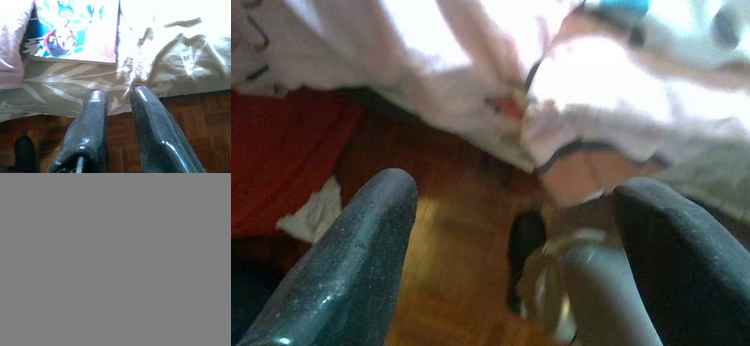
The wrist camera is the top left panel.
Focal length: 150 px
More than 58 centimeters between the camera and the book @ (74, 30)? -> no
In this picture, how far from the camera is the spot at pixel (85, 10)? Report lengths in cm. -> 25.0 centimeters
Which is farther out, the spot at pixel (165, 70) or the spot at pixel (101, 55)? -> the spot at pixel (165, 70)
